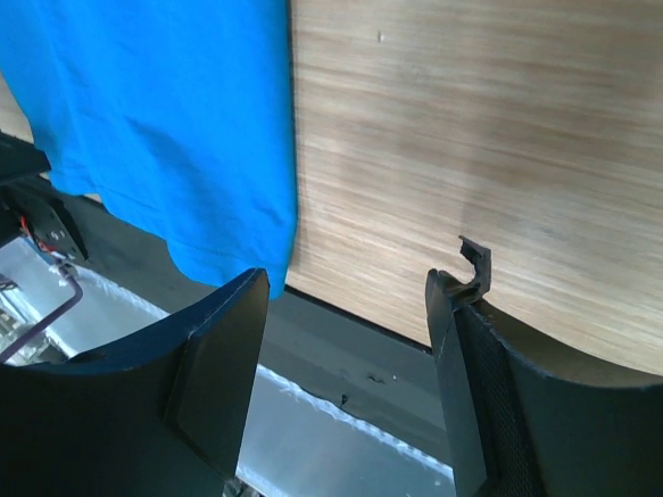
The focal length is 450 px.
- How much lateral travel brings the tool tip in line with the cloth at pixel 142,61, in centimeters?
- Roughly 8.7 cm left.
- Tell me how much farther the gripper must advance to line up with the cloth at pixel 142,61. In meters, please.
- Something like 0.091 m.
